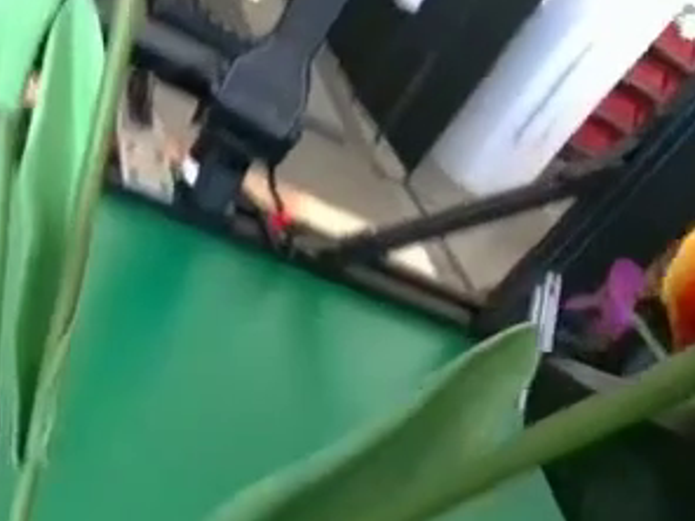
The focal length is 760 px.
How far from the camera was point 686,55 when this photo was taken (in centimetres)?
452.4

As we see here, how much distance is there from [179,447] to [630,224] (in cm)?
54.0

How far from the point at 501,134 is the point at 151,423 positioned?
13.908ft

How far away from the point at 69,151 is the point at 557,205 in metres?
0.698

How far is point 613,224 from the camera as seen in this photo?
807 mm

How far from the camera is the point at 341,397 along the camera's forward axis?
2.004ft

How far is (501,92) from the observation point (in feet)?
14.262

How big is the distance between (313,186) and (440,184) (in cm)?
124.9

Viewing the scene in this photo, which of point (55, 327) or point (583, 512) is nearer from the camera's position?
point (583, 512)

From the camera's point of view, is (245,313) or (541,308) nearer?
(245,313)

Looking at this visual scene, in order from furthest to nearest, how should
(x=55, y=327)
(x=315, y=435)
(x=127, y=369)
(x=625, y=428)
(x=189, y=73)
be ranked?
(x=189, y=73) → (x=315, y=435) → (x=127, y=369) → (x=55, y=327) → (x=625, y=428)

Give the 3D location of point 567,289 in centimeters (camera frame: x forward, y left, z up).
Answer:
(84.5, -22.1, -3.0)

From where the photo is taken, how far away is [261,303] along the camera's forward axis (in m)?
0.648

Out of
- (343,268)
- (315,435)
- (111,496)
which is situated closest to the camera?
(111,496)

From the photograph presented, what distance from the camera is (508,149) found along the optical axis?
4.561 metres

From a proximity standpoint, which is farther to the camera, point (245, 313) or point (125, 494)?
point (245, 313)

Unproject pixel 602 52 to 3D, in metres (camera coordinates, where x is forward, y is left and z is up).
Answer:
(4.330, -1.316, 1.104)

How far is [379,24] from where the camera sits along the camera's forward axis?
4898mm

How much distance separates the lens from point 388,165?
14.232 feet

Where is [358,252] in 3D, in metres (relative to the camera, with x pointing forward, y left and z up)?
(0.755, -0.007, 0.008)

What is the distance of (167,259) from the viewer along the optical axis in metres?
0.609

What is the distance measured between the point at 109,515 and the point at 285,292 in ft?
1.082

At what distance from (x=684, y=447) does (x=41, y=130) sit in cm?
12.4
